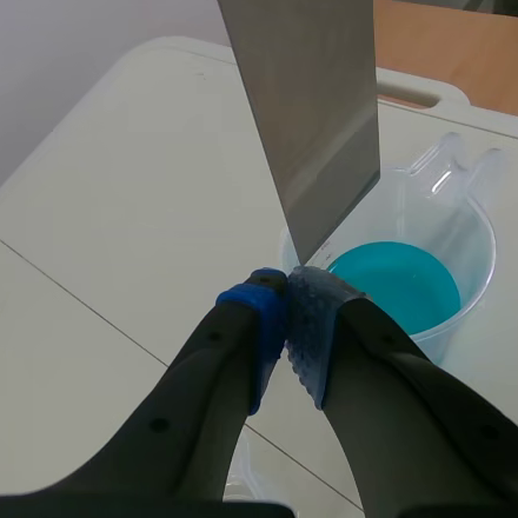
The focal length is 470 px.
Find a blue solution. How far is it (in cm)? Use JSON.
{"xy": [402, 276], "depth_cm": 26.9}
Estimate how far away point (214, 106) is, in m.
0.415
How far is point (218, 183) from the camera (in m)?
0.371
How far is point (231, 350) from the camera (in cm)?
8.9
